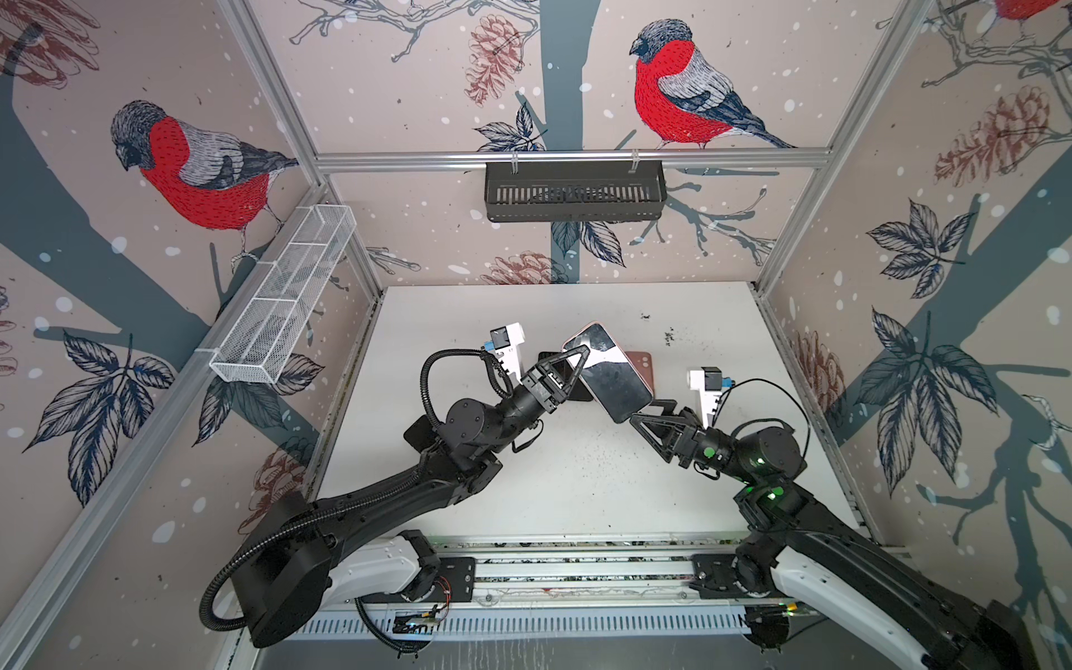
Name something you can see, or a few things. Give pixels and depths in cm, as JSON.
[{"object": "empty pink phone case", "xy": [641, 362], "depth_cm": 107.1}, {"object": "aluminium base rail", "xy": [509, 574], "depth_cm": 75.7}]
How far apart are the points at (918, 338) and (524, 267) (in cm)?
92.4
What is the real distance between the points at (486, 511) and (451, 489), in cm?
32.8
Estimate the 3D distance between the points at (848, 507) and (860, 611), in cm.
37.0
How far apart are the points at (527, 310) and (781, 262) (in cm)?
76.2
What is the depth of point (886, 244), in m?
0.804
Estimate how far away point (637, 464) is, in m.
0.893
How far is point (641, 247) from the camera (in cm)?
120.0
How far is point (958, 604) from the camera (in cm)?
44.0
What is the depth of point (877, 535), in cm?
84.0
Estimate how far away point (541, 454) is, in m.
0.905
